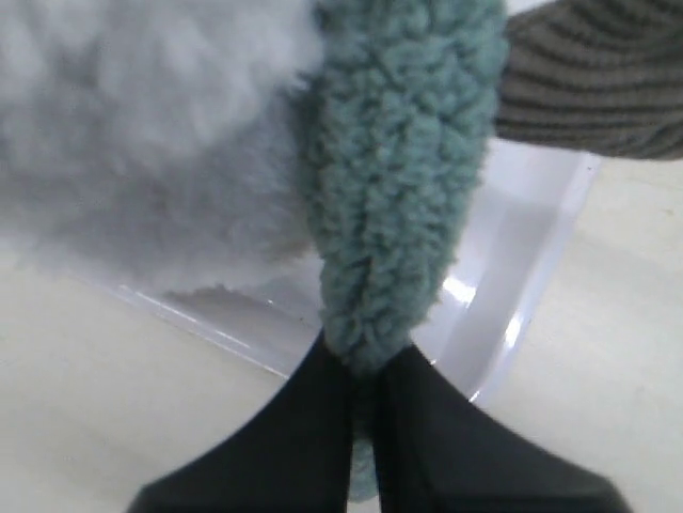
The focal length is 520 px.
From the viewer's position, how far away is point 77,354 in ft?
0.618

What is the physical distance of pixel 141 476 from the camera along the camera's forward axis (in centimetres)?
18.5

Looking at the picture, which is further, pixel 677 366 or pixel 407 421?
pixel 677 366

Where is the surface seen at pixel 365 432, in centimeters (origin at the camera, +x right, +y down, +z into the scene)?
(0.5, 3.7, 10.1)

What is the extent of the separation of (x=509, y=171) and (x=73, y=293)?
0.538 feet

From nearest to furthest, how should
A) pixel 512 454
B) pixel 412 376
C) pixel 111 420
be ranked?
pixel 512 454, pixel 412 376, pixel 111 420

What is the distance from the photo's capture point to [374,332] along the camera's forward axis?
94mm

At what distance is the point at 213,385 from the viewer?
0.617 ft

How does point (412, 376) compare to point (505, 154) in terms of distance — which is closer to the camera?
point (412, 376)

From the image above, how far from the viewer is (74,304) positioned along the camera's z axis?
190mm

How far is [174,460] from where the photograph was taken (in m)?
0.186

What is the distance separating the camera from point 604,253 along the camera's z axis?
0.191 m

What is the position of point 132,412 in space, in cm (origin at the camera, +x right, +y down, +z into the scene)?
(-7.3, 6.2, 18.7)

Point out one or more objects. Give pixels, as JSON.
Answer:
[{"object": "fuzzy scarf", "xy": [400, 172]}, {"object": "white plush snowman", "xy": [139, 128]}]

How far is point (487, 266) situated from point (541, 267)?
0.019 metres

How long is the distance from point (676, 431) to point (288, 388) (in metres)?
0.167

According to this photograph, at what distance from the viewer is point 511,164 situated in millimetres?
194

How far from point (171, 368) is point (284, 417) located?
12.6 cm
